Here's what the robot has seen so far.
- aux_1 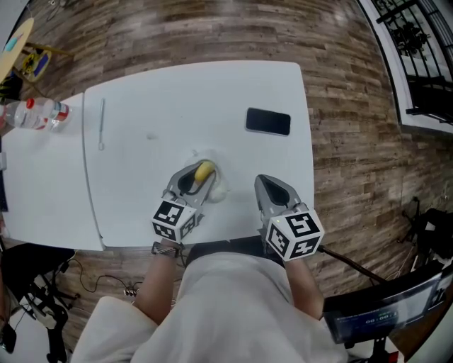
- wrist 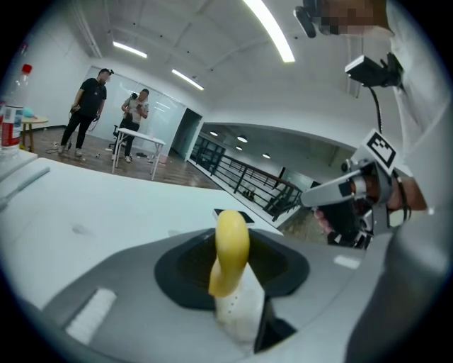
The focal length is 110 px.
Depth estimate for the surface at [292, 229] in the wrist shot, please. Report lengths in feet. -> 7.1 ft
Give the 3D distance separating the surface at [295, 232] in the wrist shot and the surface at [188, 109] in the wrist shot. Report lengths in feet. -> 20.9 ft
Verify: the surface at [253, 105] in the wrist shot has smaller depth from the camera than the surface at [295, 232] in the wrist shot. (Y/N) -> N
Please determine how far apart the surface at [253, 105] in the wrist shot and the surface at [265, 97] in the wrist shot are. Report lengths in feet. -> 1.4 ft
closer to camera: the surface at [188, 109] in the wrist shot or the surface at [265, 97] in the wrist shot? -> the surface at [265, 97] in the wrist shot
